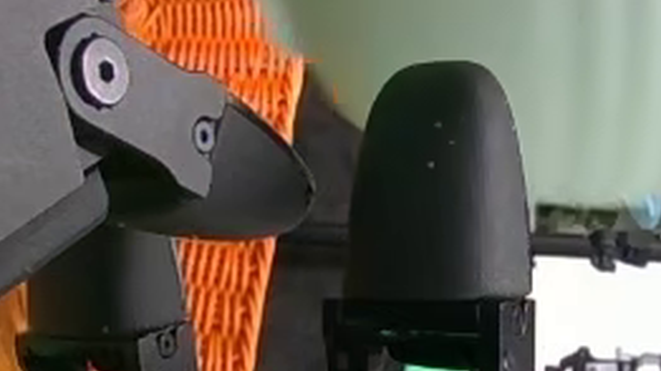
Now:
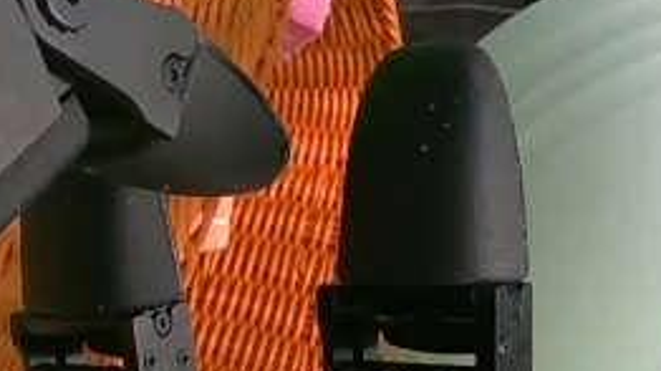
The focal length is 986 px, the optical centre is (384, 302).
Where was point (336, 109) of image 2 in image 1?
[239, 18]
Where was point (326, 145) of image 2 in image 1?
[233, 53]
